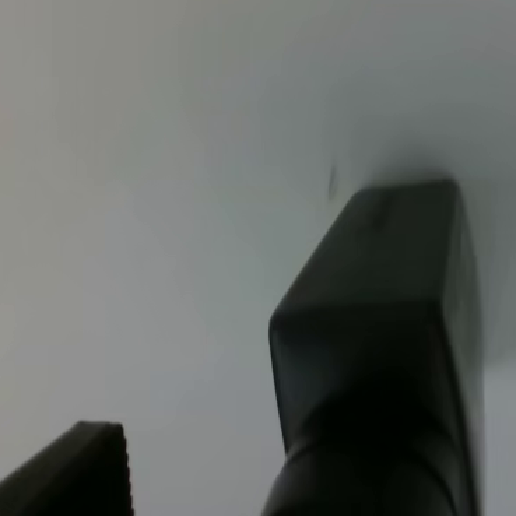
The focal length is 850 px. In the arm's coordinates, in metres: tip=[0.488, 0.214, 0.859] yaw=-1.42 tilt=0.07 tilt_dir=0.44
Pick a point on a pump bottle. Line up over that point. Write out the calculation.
Pump bottle: pixel (381, 346)
Where the gripper would land: (404, 367)
Error right in the picture ≈ -0.004 m
Error up in the picture ≈ 0.004 m
Picture right, in the arm's axes = (cos(yaw), sin(yaw)) = (cos(-1.42), sin(-1.42)) = (0.150, -0.989)
Picture up, in the arm's axes = (-sin(yaw), cos(yaw)) = (0.989, 0.150)
Move = error right × picture right + error up × picture up = -0.004 × (0.150, -0.989) + 0.004 × (0.989, 0.150) = (0.003, 0.005) m
Target = tip + move = (0.488, 0.214) + (0.003, 0.005) = (0.491, 0.219) m
Distance to move = √(0.003² + 0.005²) = 0.006 m
Lined up before moving (within 0.02 m)? 0.006 < 0.02, so yes
